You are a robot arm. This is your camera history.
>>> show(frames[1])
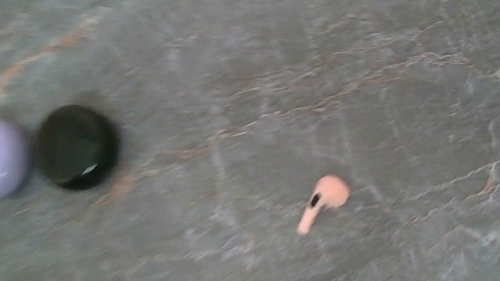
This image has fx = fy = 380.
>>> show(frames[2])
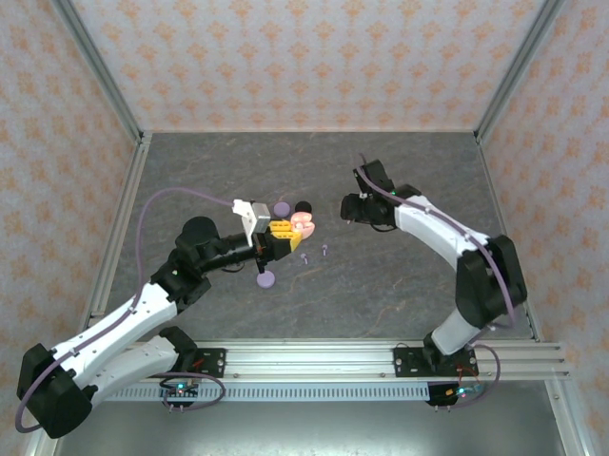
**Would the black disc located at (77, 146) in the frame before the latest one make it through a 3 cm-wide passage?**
no

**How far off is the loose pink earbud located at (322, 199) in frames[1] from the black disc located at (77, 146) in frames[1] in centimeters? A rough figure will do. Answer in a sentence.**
The vector from the black disc located at (77, 146) in frames[1] to the loose pink earbud located at (322, 199) in frames[1] has a length of 14 cm.

